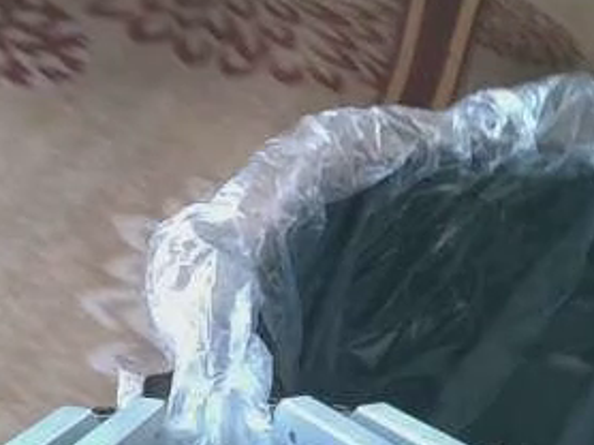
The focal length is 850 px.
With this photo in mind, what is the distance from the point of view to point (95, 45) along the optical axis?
852 mm

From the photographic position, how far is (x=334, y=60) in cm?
102.6

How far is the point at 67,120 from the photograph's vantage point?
739 millimetres

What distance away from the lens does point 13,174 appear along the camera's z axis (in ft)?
2.15

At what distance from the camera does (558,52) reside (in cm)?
132.3

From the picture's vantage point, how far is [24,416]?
49.9 centimetres

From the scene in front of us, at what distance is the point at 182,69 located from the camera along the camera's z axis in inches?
34.80

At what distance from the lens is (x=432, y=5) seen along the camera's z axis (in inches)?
27.81

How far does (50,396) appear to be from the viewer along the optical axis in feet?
1.70
